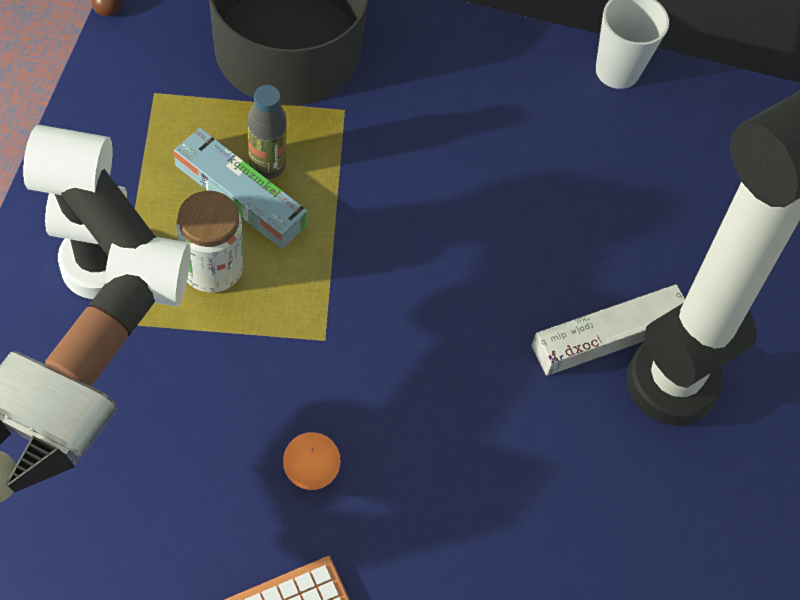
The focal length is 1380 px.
Q1. What depth does the camera see the box at pixel <242, 187> at? Use a full sentence.
A1. From the lens, the box at pixel <242, 187> is about 168 centimetres away.

Q2. distance from camera to the jar at pixel <211, 240>? Use a full sentence.
A2. Relative to the camera, the jar at pixel <211, 240> sits at a depth of 154 centimetres.

Q3. Q: distance between the surface at <684, 278> and the box at pixel <242, 187>? Use a full sentence.
A3. Going straight from the surface at <684, 278> to the box at pixel <242, 187> covers 56 centimetres.

Q4. Between the surface at <89, 473> and the cup at pixel <633, 26>, what's closest to the camera? Use a full sentence.
A4. Comparing the surface at <89, 473> with the cup at pixel <633, 26>, the nearer to the camera is the surface at <89, 473>.

Q5. The surface at <738, 131> is how far from the camera? Use a full sentence.
A5. The camera sees the surface at <738, 131> at a depth of 121 centimetres.

